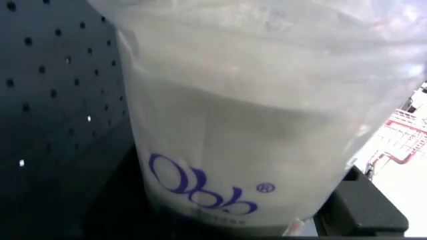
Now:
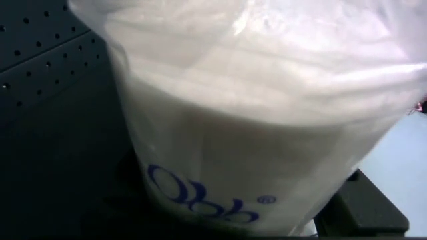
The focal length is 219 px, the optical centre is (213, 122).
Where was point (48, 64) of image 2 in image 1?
[105, 107]
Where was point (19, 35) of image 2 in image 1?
[88, 85]
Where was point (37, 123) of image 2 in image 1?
[90, 167]
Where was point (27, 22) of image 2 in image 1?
[95, 71]
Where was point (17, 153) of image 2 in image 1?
[71, 202]
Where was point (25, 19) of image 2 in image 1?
[95, 69]
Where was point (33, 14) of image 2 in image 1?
[102, 64]
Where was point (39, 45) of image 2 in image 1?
[101, 90]
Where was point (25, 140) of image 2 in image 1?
[79, 187]
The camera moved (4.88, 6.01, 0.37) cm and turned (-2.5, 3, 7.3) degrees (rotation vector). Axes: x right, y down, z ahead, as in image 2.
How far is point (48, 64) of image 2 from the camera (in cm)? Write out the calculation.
Same point in image 1: (105, 107)
Lens distortion: small
Corrected for the turn = (105, 107) rotated by (2.5, -3, -7.3) degrees = (88, 112)
Disparity in y = 112 − 64 = 48 px
Pixels from centre = 112 − 122 = -10 px
Depth = (focal length × move down − pixels from centre × move ahead) / disparity = (219 × 6.01 − (-10) × 0.37) / 48 = (1316.19 − (-3.7)) / 48 = 1319.89 / 48 = 27.5 cm
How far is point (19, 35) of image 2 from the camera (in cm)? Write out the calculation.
Same point in image 1: (88, 85)
Lens distortion: small
Corrected for the turn = (88, 85) rotated by (2.5, -3, -7.3) degrees = (67, 91)
Disparity in y = 91 − 35 = 56 px
Pixels from centre = 91 − 122 = -31 px
Depth = (focal length × move down − pixels from centre × move ahead) / disparity = (219 × 6.01 − (-31) × 0.37) / 56 = (1316.19 − (-11.47)) / 56 = 1327.66 / 56 = 23.7 cm
